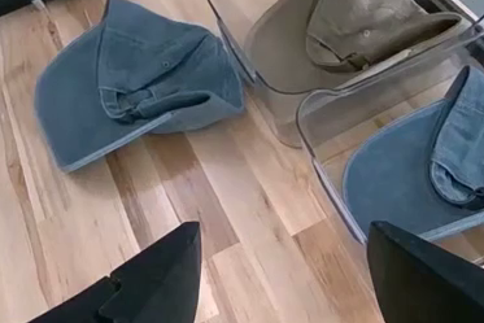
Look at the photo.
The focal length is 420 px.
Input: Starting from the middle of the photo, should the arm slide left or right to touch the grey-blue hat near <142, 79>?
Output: left
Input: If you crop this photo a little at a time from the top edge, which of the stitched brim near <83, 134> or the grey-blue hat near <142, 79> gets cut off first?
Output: the grey-blue hat
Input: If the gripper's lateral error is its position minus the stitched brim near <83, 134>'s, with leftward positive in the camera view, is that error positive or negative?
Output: negative
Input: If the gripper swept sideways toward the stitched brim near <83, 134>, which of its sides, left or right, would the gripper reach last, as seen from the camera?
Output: left
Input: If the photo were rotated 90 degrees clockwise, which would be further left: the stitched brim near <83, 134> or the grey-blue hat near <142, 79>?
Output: the stitched brim
